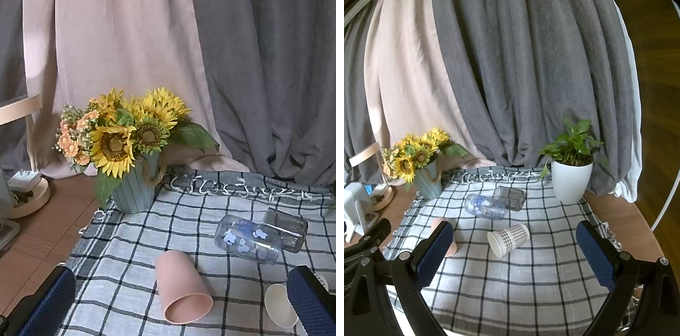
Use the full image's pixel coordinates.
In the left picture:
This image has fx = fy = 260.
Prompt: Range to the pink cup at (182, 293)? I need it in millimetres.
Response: 327 mm

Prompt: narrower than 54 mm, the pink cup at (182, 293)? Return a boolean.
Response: False

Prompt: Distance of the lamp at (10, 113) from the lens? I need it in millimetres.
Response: 445 mm

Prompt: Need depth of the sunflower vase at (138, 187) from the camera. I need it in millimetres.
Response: 550 mm

